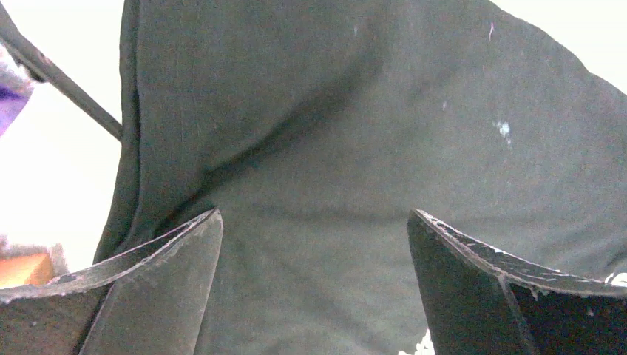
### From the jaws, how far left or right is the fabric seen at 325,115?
0.6 centimetres to the right

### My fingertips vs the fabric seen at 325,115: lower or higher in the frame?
lower

